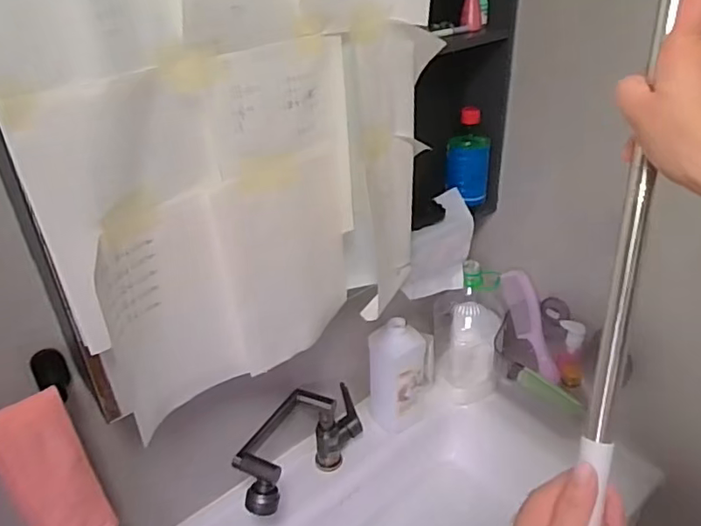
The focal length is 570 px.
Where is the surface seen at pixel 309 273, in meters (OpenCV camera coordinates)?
(-0.052, 0.014, 0.721)

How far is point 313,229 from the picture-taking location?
2.321ft

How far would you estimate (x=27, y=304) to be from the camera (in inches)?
27.57

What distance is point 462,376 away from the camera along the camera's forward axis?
1.12m

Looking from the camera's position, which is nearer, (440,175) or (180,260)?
(180,260)

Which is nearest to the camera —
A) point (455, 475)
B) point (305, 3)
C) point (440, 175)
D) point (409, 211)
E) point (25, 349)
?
point (305, 3)

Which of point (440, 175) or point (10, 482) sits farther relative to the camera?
point (440, 175)

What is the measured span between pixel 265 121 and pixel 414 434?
698 mm

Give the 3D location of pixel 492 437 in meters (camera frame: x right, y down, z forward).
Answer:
(0.282, 0.346, 1.120)

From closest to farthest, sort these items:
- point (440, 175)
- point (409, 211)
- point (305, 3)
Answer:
point (305, 3), point (409, 211), point (440, 175)

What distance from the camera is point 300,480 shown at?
97.8cm

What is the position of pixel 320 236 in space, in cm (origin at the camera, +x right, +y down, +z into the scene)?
(-3.9, -3.4, 72.2)

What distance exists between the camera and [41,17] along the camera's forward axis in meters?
0.43

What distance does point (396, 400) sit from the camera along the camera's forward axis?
103.1 cm

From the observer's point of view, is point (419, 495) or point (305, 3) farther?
point (419, 495)

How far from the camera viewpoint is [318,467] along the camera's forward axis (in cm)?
100.1

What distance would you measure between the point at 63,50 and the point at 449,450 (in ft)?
3.07

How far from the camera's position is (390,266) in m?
0.82

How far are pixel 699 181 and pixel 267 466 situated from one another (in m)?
0.66

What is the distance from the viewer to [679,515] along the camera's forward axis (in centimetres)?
131.6

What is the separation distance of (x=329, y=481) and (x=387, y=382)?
0.657 ft

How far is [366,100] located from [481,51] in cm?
31.0

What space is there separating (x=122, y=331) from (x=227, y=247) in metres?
0.14
